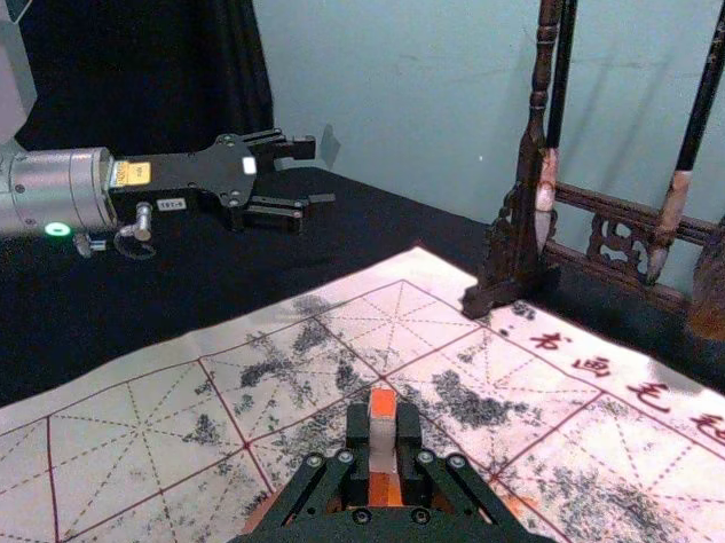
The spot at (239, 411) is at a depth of 29.2 cm.
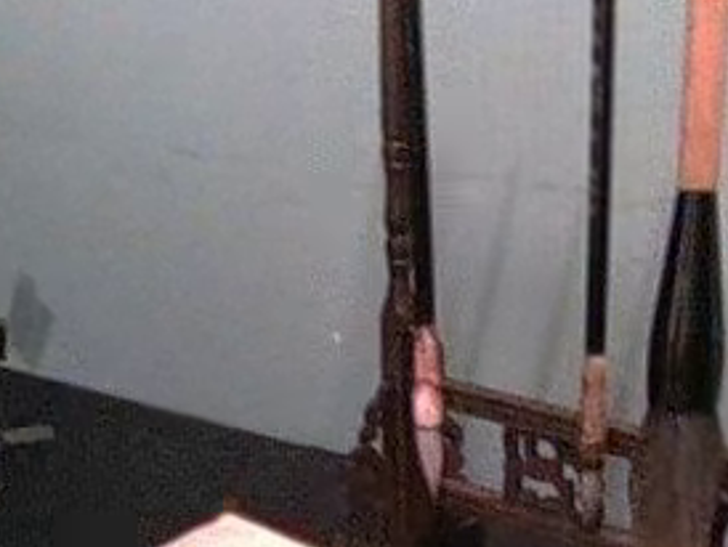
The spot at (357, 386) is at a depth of 65.1 cm.
